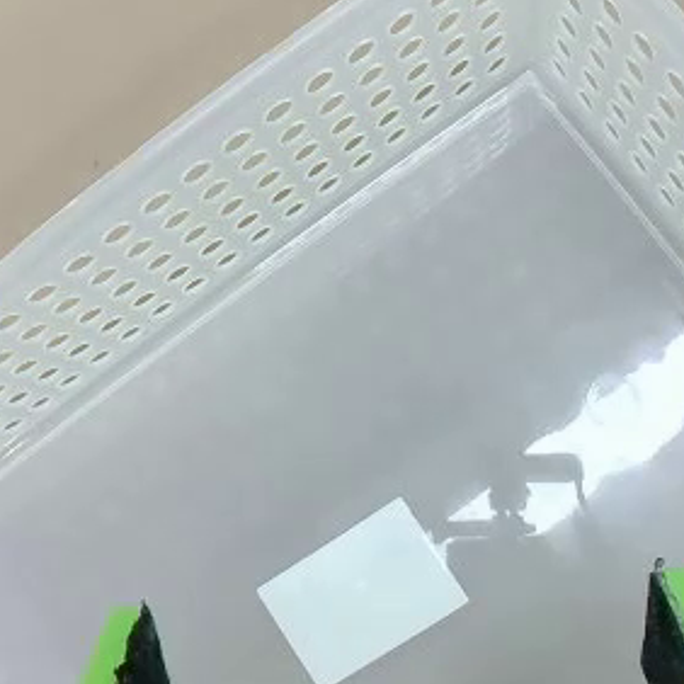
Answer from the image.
Width-wise, the white label near (365, 593) comes in at 4 cm.
The white label near (365, 593) has a depth from the camera of 24 cm.
The camera is separated from the basket near (204, 207) by 21 cm.
